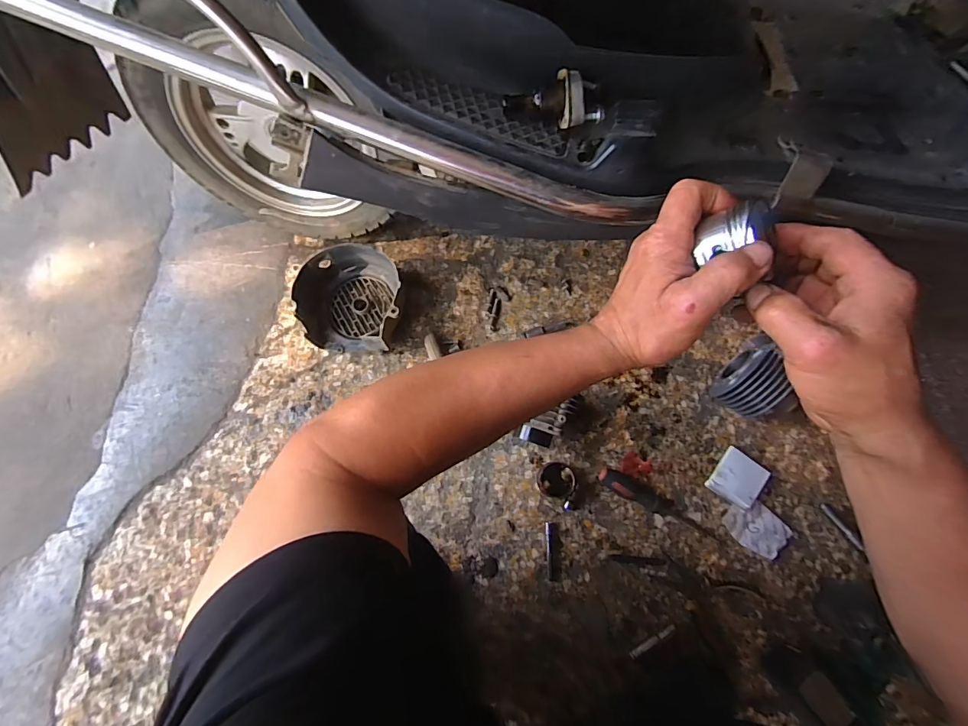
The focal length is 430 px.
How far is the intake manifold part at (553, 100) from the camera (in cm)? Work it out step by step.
Opposite edges: (504, 114), (596, 88)
Physical size ≈ 7.3 cm
Size in pixels = √((596 - 504)² + (114 - 88)²) = 96 px
Depth = focal length · physical size / size in pixels = 430 · 7.3 / 96 = 32.7 cm
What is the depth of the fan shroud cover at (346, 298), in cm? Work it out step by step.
Opposite edges: (291, 294), (400, 294)
Physical size ≈ 18.2 cm
Size in pixels = 400 - 291 = 109 px
Depth = focal length · physical size / size in pixels = 430 · 18.2 / 109 = 71.8 cm
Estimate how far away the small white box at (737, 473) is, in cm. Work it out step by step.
Opposite edges: (716, 465), (760, 494)
Physical size ≈ 8.1 cm
Size in pixels = √((760 - 716)² + (494 - 465)²) = 53 px
Depth = focal length · physical size / size in pixels = 430 · 8.1 / 53 = 65.7 cm
